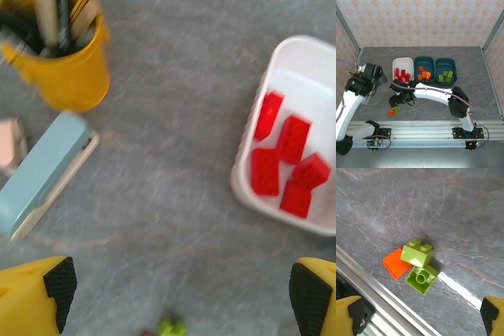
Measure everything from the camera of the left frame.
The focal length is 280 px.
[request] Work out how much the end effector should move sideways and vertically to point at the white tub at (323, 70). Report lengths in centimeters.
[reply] 20.5 cm to the right / 2.7 cm up
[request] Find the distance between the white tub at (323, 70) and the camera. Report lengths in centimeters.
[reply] about 40.2 cm
